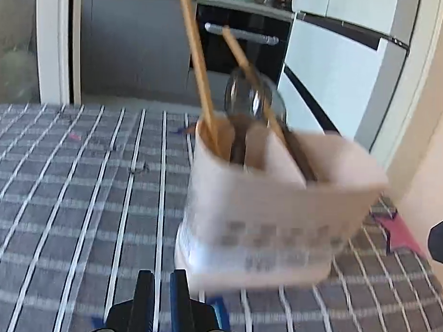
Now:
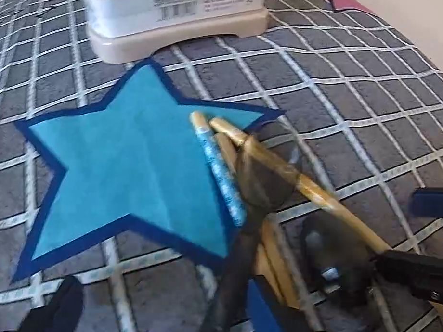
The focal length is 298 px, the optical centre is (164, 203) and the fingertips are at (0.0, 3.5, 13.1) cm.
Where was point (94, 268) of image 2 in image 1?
out of view
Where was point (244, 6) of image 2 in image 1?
[314, 267]
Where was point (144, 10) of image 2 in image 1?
[234, 262]
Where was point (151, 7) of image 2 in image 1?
[241, 262]
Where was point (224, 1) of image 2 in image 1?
[299, 264]
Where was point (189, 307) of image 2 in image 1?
out of view
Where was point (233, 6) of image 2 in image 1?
[306, 266]
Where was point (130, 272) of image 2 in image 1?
out of view
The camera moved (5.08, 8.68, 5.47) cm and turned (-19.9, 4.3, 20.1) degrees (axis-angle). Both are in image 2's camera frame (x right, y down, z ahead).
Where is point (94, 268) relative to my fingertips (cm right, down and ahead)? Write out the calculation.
In image 1: out of view, so can't triangulate
Depth: about 13.1 cm
Right of the camera: about -3.2 cm
Down from the camera: about 3.0 cm
Offset = (right, down, depth) - fingertips = (-3.2, 3.0, 13.1) - (0.0, 3.5, 13.1) = (-3.2, -0.5, 0.0) cm
Between the fingers? maybe
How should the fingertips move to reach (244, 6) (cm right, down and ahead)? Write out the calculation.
In image 1: (314, 267)
Lens distortion: too large to triangulate
Depth: about 19.7 cm
Right of the camera: about 6.5 cm
Down from the camera: about -16.0 cm
Offset = (right, down, depth) - fingertips = (6.5, -16.0, 19.7) - (0.0, 3.5, 13.1) = (6.5, -19.5, 6.6) cm
Between the fingers? no
